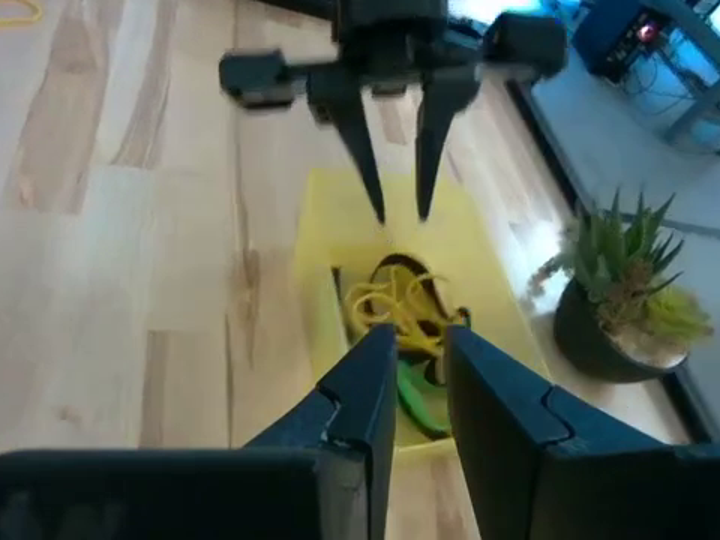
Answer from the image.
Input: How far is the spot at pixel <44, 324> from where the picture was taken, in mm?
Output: The camera is 269 millimetres from the spot at pixel <44, 324>.
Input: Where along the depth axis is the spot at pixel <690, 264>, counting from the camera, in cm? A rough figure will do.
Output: Roughly 218 centimetres from the viewpoint.
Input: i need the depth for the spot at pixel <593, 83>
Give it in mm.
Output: 3041 millimetres or so.
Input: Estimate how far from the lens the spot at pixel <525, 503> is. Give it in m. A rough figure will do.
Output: 0.07 metres from the camera.
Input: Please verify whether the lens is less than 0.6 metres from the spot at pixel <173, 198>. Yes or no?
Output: yes
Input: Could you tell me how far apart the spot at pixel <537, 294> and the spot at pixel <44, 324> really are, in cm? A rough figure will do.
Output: 36 centimetres or so.
